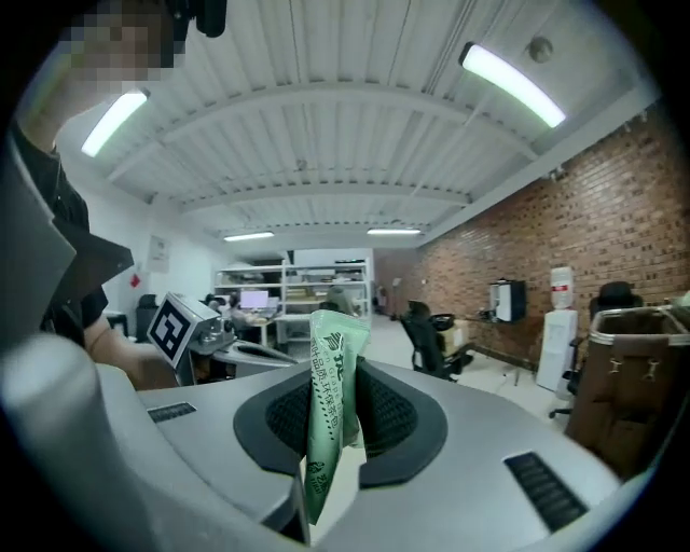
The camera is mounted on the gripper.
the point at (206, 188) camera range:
10.5 feet.
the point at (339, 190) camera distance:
12.0 feet.
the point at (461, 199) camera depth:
11.7 feet.
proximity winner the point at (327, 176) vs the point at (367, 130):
The point at (367, 130).
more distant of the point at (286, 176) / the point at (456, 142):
The point at (286, 176).
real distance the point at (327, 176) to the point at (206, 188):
10.5 feet.
